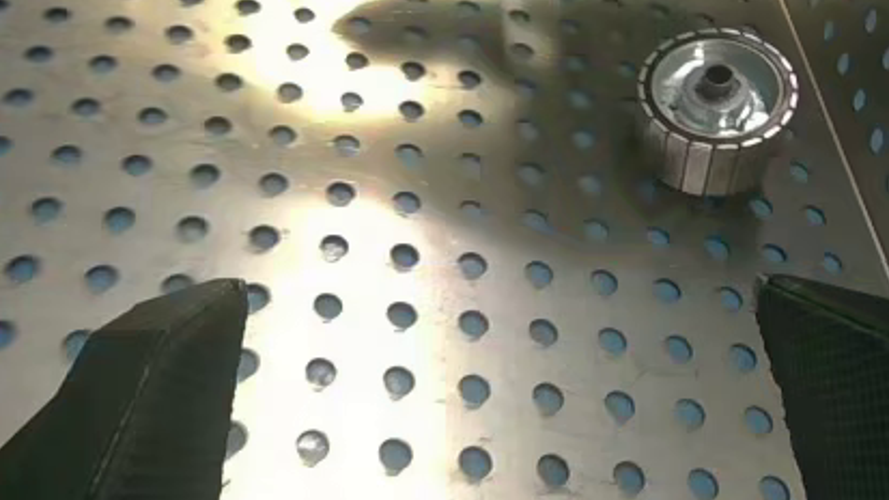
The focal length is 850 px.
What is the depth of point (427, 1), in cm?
24.0
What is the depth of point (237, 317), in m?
0.101
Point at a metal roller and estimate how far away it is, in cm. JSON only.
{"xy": [720, 91], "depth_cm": 19.6}
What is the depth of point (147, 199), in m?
0.182
